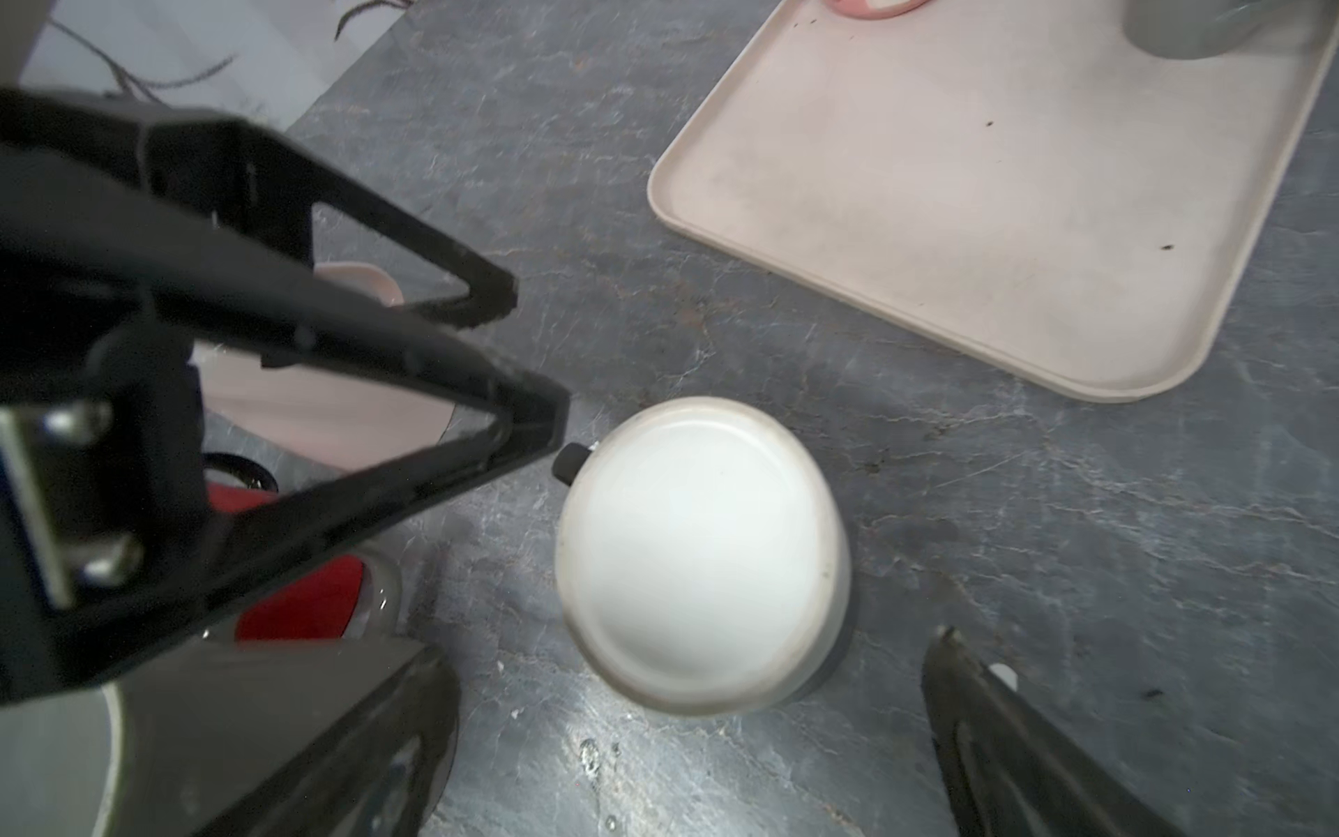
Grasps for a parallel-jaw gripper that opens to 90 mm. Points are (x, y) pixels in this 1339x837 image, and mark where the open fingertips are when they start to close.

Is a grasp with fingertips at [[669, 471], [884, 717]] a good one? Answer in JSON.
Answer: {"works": false, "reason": "finger_hits_object"}

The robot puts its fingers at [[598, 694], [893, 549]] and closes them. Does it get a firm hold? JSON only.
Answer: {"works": true}

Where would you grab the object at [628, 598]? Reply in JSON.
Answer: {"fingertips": [[633, 721], [784, 414]]}

